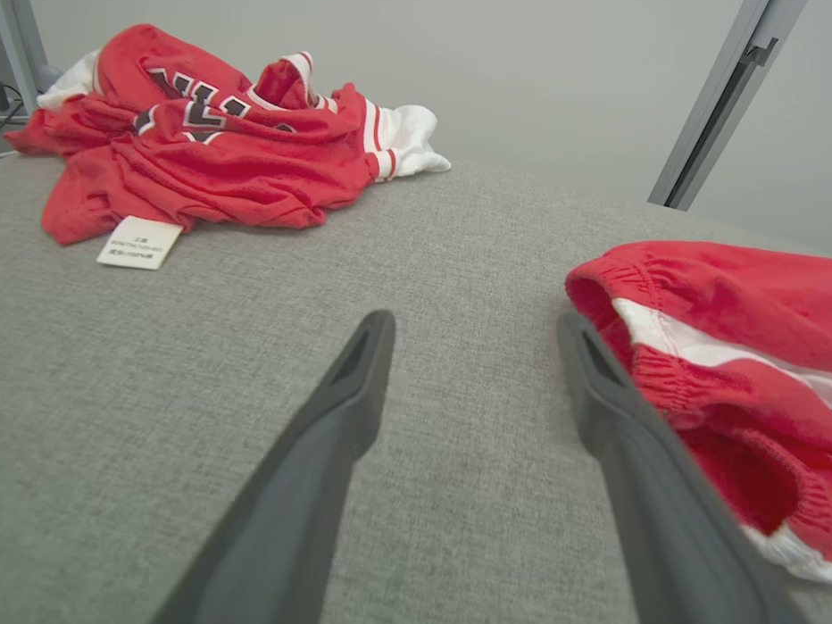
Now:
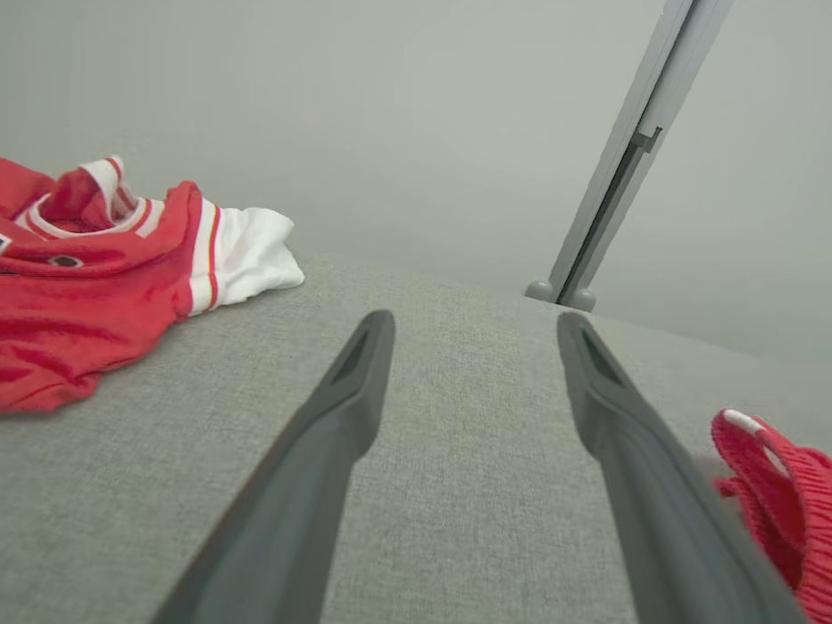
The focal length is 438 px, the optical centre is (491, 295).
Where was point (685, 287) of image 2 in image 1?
[787, 213]
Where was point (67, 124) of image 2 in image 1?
hidden
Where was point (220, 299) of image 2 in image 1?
[397, 170]
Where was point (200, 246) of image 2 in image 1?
[367, 134]
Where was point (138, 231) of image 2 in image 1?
[331, 111]
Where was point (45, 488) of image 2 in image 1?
[310, 275]
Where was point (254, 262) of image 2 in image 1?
[419, 143]
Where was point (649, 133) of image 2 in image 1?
[763, 44]
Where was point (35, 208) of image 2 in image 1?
[251, 90]
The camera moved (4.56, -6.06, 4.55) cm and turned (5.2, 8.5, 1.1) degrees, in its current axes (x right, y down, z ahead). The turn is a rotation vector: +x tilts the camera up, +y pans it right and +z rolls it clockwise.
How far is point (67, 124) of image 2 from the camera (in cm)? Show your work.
Same point in image 1: hidden, so can't triangulate
Estimated depth ≈ 55.2 cm
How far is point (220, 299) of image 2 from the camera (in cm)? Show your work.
Same point in image 1: (397, 170)
Lens distortion: small
Corrected for the turn = (397, 170) rotated by (-5.2, -8.5, -1.1) degrees = (327, 210)
Disparity in x = 327 - 220 = 107 px
Pixels from centre = 327 - 491 = -164 px
Depth = (focal length × move right - pixels from centre × move ahead) / disparity = (438 × 4.56 - (-164) × 4.55) / 107 = (1997.28 - (-746.2)) / 107 = 2743.48 / 107 = 25.6 cm
